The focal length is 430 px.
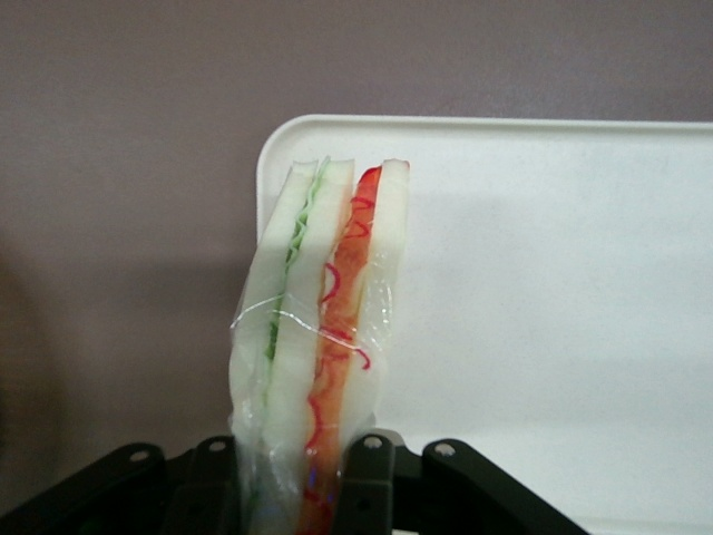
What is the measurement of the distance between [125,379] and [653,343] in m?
0.342

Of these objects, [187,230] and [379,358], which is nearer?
[379,358]

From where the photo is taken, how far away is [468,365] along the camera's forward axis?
27.2 centimetres

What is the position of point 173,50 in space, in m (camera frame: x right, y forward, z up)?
(-0.112, 0.259, 0.134)

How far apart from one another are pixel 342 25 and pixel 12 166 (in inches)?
8.95

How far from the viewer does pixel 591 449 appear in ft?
0.902

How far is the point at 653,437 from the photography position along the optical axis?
271 millimetres

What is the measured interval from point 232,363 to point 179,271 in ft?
0.529

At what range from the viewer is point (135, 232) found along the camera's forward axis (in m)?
0.278

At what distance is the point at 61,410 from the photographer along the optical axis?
30.0 cm

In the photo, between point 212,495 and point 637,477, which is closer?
point 212,495

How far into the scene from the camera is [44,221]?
0.281m

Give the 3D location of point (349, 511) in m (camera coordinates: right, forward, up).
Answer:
(-0.002, 0.085, -0.047)

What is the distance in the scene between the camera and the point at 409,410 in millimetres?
279

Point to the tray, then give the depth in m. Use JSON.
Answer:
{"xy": [535, 280], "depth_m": 0.261}

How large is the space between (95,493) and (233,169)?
206mm

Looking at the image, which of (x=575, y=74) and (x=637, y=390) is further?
(x=637, y=390)

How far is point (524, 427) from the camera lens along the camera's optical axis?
0.275 metres
